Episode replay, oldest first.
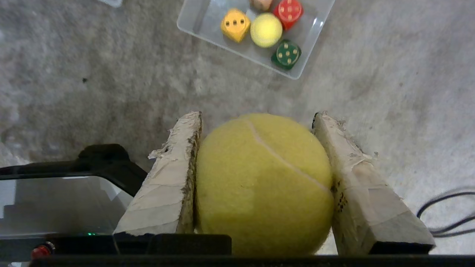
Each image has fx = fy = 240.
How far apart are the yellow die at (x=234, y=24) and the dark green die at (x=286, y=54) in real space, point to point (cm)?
12 cm

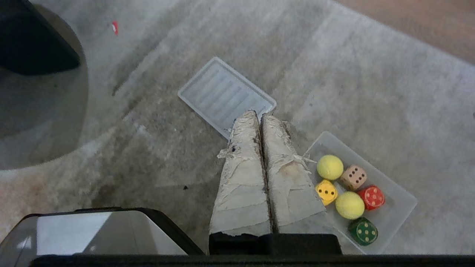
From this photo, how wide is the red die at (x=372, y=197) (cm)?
5 cm

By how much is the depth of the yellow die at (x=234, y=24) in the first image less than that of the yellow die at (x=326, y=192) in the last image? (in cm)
11 cm

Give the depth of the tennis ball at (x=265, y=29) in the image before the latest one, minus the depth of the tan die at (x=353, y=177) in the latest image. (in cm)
-12 cm

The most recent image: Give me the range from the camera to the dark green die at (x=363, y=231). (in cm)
55 cm

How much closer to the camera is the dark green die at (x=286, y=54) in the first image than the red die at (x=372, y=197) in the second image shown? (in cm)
9 cm

